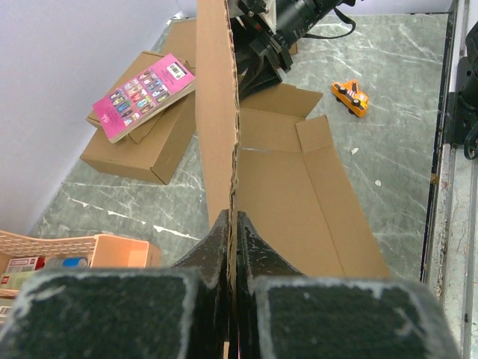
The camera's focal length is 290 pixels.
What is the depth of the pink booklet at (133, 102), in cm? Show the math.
Actual span ~ 19.7 cm
Opposite edges: (101, 124), (186, 68)
Span in the image = sqrt((186 - 101)**2 + (124 - 68)**2) = 102 px
Depth = focal length * actual span / span in the image = 290 * 19.7 / 102 = 56.0 cm
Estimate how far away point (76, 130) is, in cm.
68.6
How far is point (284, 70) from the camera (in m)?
0.408
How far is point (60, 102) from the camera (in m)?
0.636
